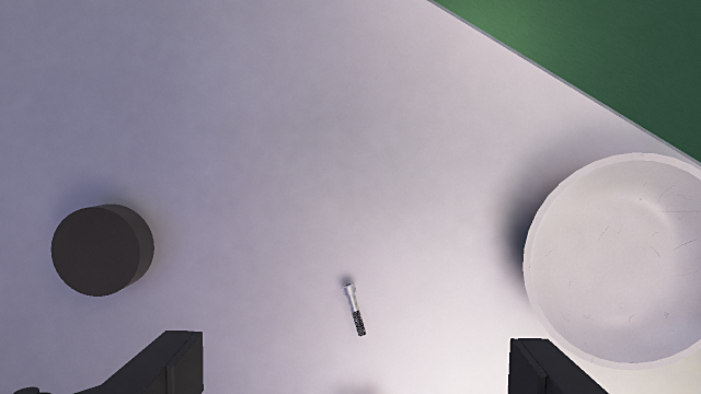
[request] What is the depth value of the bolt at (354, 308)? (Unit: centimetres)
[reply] I'd estimate 23.0 centimetres.
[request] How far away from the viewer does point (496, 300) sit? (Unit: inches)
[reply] Roughly 9.1 inches.
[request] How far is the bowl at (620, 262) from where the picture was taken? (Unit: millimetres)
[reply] 225 millimetres, roughly.
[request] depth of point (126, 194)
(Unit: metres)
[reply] I'd say 0.235 metres.
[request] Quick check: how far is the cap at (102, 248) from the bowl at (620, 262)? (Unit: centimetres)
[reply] It comes to 22.6 centimetres.
